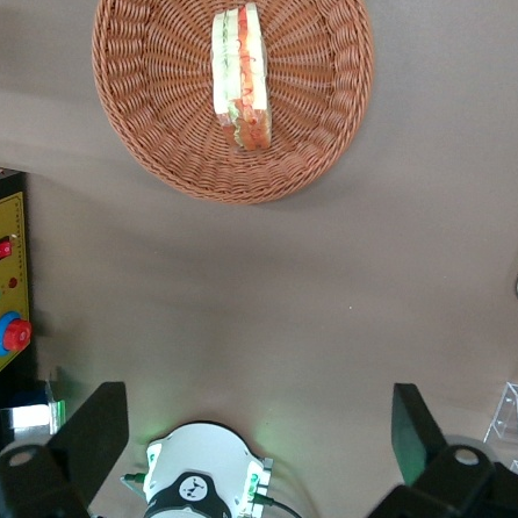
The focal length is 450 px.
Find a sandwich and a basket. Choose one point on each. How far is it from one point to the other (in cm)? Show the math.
Sandwich: at (239, 74), depth ≈ 42.7 cm
Basket: at (155, 135), depth ≈ 52.2 cm
Offset across the image ≈ 11.6 cm
Depth offset = 52.2 − 42.7 = 9.5 cm
Distance = √(offset across the image² + depth offset²) = √(11.6² + 9.5²) = 15.0 cm
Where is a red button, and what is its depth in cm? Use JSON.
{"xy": [15, 335], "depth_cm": 57.8}
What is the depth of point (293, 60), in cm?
50.0
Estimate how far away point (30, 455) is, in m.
0.106
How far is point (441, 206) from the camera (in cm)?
56.3
